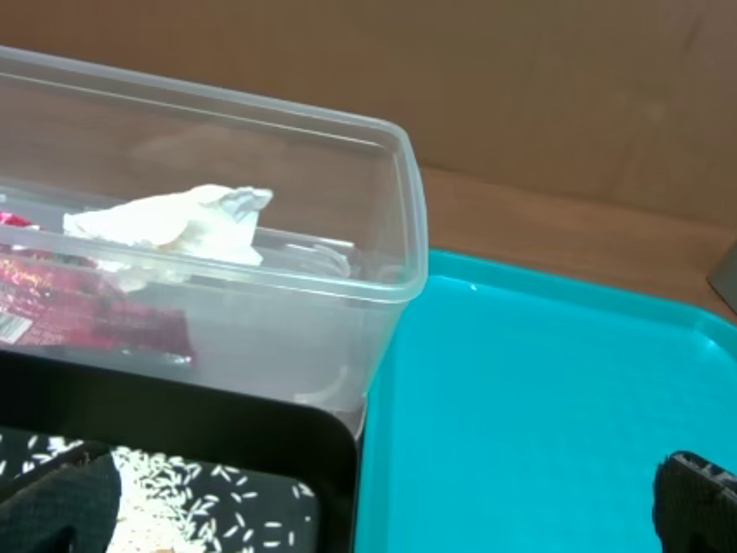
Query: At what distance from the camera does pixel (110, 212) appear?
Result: 329 mm
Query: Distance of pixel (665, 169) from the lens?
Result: 614 mm
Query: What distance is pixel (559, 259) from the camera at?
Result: 511 mm
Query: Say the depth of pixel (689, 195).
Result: 631 mm
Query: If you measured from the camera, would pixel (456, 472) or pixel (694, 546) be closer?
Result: pixel (694, 546)
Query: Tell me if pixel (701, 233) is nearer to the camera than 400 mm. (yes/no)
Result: no
